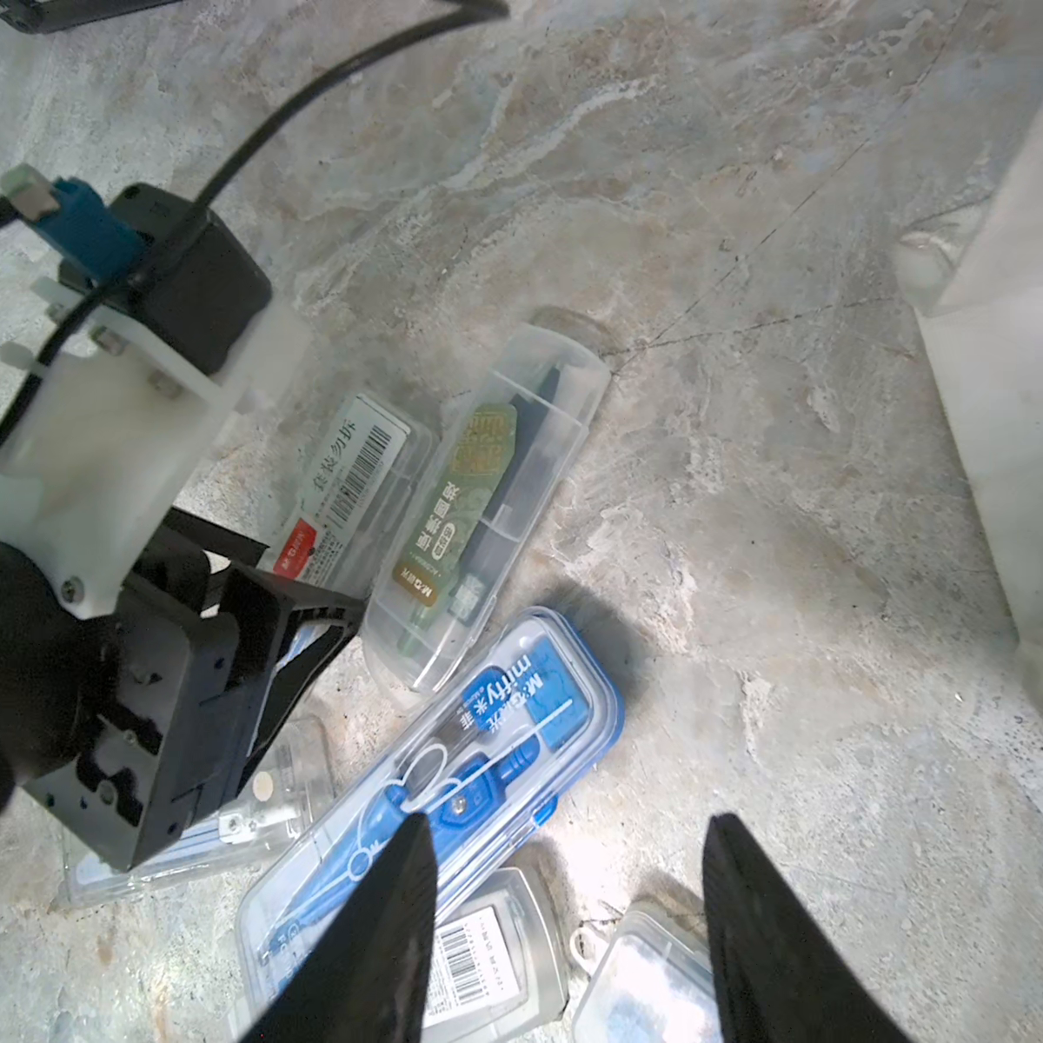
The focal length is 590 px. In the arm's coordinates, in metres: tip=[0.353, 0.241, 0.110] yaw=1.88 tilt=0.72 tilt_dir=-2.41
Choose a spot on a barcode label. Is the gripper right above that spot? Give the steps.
Barcode label: pixel (471, 975)
Where the gripper would land: (666, 738)
Error right in the picture ~ -0.062 m
Error up in the picture ~ -0.069 m
Picture right, in the arm's axes = (cos(yaw), sin(yaw)) = (cos(1.88), sin(1.88)) = (-0.304, 0.953)
Picture up, in the arm's axes = (-sin(yaw), cos(yaw)) = (-0.953, -0.304)
Move = error right * picture right + error up * picture up = -0.062 * (-0.304, 0.953) + (-0.069) * (-0.953, -0.304) = (0.085, -0.038) m
New position = tip + move = (0.353, 0.241) + (0.085, -0.038) = (0.438, 0.203) m
Distance to move = sqrt(0.085**2 + (-0.038)**2) = 0.093 m
Lined up (within 0.02 m)? 0.093 >= 0.02, so no
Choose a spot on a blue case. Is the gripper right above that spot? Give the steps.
Blue case: pixel (523, 722)
Where the gripper would land: (666, 738)
Error right in the picture ~ -0.041 m
Error up in the picture ~ 0.005 m
Picture right, in the arm's axes = (cos(yaw), sin(yaw)) = (cos(1.88), sin(1.88)) = (-0.304, 0.953)
Picture up, in the arm's axes = (-sin(yaw), cos(yaw)) = (-0.953, -0.304)
Move = error right * picture right + error up * picture up = -0.041 * (-0.304, 0.953) + 0.005 * (-0.953, -0.304) = (0.008, -0.041) m
New position = tip + move = (0.353, 0.241) + (0.008, -0.041) = (0.361, 0.200) m
Distance to move = sqrt(0.008**2 + (-0.041)**2) = 0.042 m
Lined up (within 0.02 m)? 0.042 >= 0.02, so no
